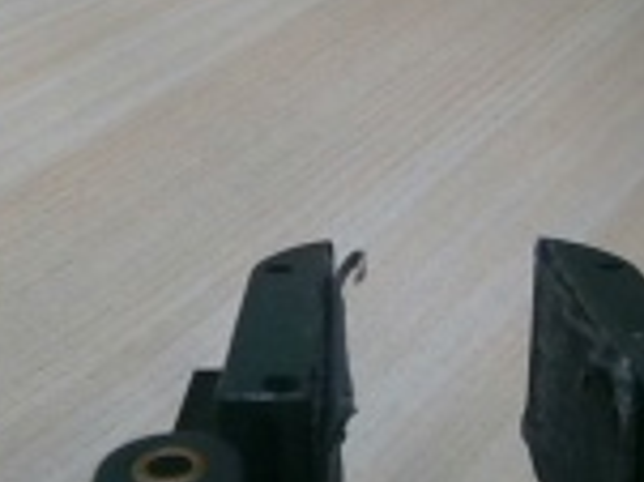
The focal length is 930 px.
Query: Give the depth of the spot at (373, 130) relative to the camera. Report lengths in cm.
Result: 18.8 cm
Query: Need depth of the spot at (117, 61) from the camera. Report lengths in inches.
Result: 7.5 in
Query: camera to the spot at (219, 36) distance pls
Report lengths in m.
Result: 0.200 m
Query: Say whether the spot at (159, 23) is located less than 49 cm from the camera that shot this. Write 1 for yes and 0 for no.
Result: 1
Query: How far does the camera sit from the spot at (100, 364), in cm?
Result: 14.7 cm
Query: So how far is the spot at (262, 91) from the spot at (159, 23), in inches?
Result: 1.1 in
